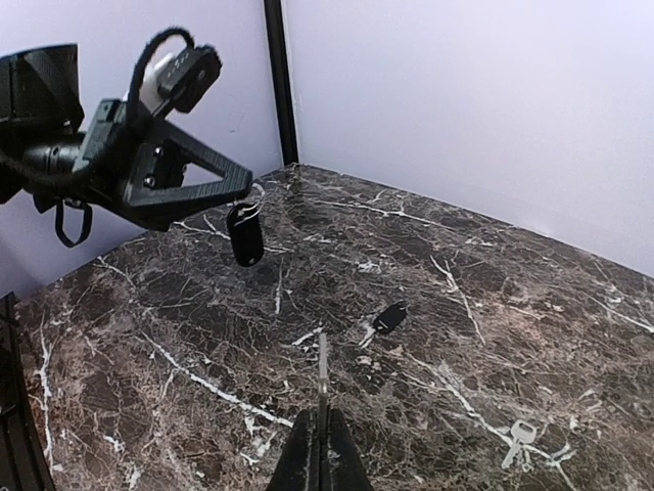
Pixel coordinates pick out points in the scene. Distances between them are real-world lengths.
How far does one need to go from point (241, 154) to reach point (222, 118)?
10.6cm

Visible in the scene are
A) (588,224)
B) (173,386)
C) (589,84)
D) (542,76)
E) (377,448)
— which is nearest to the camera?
(377,448)

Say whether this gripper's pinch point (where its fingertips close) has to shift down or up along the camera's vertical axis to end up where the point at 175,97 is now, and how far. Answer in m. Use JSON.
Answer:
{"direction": "up", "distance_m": 0.162}

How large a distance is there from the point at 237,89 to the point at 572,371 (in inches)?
31.41

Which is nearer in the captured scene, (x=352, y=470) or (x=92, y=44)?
(x=352, y=470)

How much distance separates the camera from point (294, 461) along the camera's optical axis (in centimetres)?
6.5

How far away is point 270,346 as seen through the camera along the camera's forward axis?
0.368m

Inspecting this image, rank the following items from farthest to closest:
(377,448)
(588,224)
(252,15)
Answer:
(252,15)
(588,224)
(377,448)

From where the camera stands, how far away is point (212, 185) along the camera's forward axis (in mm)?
210

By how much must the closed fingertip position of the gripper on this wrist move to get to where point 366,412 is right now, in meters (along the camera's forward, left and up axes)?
(0.197, -0.044, -0.098)

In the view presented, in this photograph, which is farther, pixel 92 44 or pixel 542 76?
pixel 92 44

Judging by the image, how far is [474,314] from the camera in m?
0.377

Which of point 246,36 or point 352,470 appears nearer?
point 352,470

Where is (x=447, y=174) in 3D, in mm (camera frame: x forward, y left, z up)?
(618, -243, 135)

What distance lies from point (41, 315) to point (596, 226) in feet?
2.951

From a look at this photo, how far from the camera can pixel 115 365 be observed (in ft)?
1.140

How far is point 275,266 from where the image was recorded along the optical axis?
1.616 ft

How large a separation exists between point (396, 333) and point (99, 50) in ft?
2.177

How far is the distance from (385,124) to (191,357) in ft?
1.809

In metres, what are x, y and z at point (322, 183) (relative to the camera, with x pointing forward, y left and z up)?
(0.726, -0.010, 0.131)

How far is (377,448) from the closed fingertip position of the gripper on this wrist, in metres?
0.209

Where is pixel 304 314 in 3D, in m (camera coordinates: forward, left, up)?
(0.406, 0.016, -0.080)

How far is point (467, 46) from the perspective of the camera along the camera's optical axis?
0.476 metres

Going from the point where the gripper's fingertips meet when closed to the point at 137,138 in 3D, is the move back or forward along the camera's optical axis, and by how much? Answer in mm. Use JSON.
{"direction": "forward", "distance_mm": 105}

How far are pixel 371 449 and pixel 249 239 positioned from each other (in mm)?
199

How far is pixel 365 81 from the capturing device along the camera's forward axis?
64.9 centimetres

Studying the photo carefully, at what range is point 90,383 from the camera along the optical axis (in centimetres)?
32.5
